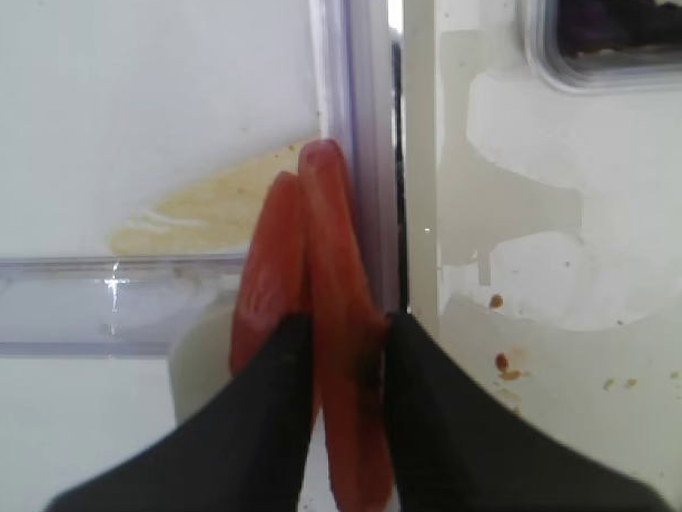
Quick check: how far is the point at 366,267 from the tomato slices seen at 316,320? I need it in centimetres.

The vector from the point at 366,267 to the tomato slices seen at 316,320 has a length of 5.2 cm.

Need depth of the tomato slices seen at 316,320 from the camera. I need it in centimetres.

The range from the camera to the tomato slices seen at 316,320 is 11.5 cm.

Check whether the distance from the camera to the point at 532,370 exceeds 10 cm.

yes

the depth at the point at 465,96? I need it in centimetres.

From where the picture was taken, the point at 465,96 is about 14.5 cm away.

